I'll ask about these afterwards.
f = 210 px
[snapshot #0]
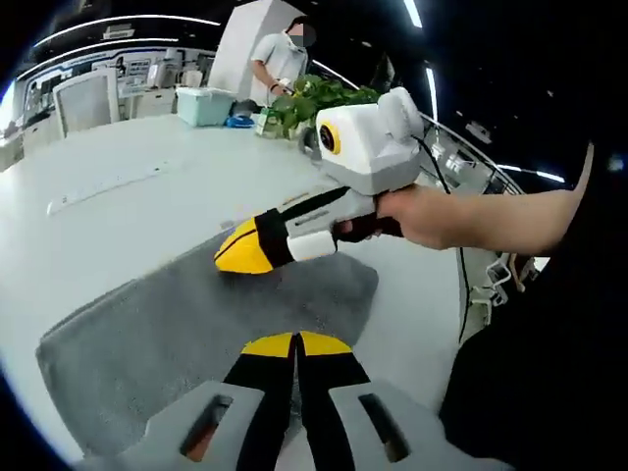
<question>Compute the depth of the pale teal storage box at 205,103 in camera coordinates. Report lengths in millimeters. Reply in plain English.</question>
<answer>The camera is 524 mm from the pale teal storage box at 205,103.</answer>
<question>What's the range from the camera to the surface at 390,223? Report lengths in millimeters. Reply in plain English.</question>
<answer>That's 173 mm.</answer>
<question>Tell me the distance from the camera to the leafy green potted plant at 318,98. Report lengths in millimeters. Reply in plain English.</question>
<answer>540 mm from the camera.</answer>
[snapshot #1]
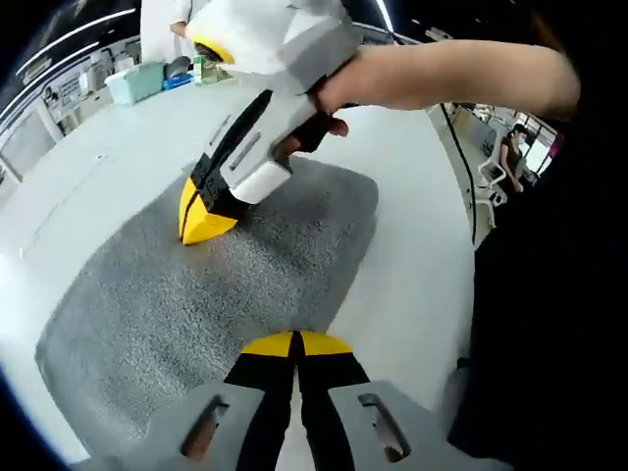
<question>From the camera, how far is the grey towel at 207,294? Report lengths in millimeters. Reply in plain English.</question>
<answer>I'd say 126 mm.</answer>
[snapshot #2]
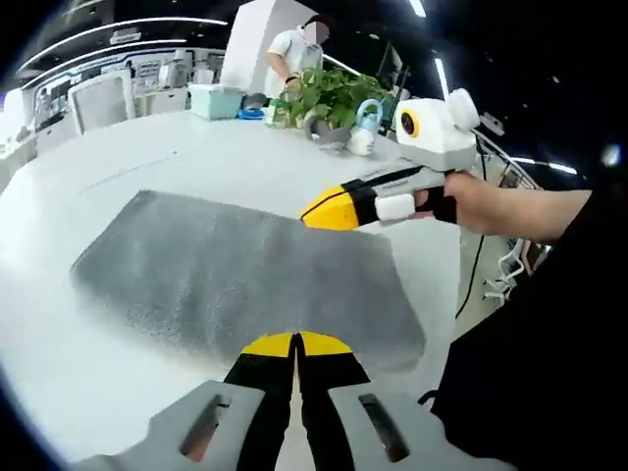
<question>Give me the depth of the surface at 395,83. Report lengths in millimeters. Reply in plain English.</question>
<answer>1372 mm.</answer>
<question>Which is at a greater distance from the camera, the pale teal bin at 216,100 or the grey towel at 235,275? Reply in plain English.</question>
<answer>The pale teal bin is further away.</answer>
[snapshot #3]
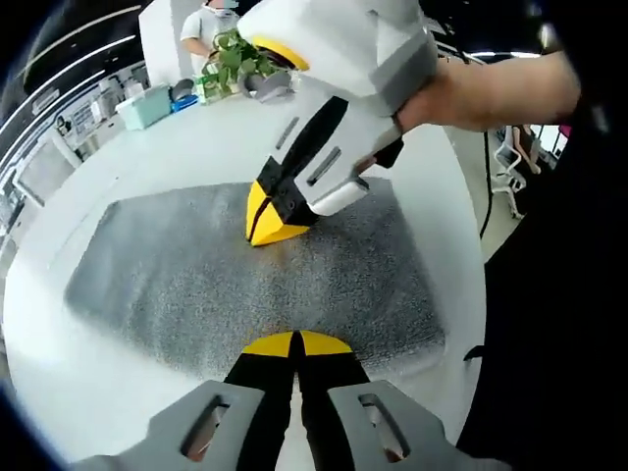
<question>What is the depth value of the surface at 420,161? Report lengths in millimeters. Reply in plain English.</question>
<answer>Around 263 mm.</answer>
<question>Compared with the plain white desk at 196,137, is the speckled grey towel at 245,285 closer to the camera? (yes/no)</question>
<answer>Yes.</answer>
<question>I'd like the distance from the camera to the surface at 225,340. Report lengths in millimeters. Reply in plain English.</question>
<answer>I'd estimate 114 mm.</answer>
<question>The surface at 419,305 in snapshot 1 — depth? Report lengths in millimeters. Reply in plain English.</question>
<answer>Around 148 mm.</answer>
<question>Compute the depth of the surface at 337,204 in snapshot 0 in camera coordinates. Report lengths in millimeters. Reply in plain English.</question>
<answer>155 mm from the camera.</answer>
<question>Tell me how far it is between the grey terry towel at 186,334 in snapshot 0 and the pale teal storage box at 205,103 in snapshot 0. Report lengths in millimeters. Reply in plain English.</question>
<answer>They're about 692 mm apart.</answer>
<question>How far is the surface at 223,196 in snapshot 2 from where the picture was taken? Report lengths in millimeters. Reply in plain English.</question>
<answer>Depth: 276 mm.</answer>
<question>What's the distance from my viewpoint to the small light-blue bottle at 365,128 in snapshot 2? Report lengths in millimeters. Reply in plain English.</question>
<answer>The camera is 604 mm from the small light-blue bottle at 365,128 in snapshot 2.</answer>
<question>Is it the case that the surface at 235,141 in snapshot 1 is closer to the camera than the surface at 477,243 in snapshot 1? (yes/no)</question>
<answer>Yes.</answer>
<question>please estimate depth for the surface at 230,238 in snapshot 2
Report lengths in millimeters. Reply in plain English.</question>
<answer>Depth: 217 mm.</answer>
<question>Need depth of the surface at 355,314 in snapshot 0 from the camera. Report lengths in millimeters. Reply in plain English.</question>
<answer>It's 211 mm away.</answer>
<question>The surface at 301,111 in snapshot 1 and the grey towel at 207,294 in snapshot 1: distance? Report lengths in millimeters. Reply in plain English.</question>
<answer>About 124 mm, straight-line.</answer>
